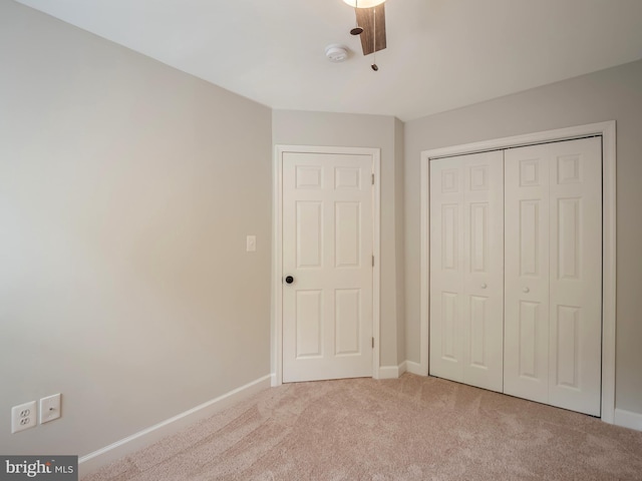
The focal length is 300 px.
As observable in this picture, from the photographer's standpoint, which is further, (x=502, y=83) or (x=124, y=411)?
(x=502, y=83)

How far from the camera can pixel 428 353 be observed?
2.88 m

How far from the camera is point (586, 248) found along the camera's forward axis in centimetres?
217

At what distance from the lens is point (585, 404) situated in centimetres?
217

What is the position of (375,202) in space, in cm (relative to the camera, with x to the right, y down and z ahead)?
(51, -35, 280)

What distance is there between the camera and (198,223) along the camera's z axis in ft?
7.09

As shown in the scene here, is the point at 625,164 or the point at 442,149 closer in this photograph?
the point at 625,164

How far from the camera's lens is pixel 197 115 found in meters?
2.16

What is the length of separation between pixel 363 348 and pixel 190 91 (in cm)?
254

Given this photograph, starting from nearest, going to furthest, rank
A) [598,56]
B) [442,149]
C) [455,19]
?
[455,19], [598,56], [442,149]

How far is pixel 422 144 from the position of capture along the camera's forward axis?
2887 millimetres

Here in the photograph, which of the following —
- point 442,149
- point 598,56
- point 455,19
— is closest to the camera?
point 455,19

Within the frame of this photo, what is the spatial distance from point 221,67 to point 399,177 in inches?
70.2

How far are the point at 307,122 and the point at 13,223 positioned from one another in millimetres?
2097

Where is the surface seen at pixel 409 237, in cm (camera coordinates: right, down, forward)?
(87, -2, 296)

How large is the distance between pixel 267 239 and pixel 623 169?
2622 mm

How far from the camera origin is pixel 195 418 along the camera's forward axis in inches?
83.4

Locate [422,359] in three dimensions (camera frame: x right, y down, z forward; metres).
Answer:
(0.97, 1.13, 2.87)

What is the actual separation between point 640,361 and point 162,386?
3.15m

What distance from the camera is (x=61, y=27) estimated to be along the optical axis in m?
1.58

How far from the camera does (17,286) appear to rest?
57.0 inches

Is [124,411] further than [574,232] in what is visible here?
No

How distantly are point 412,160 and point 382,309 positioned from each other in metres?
1.46
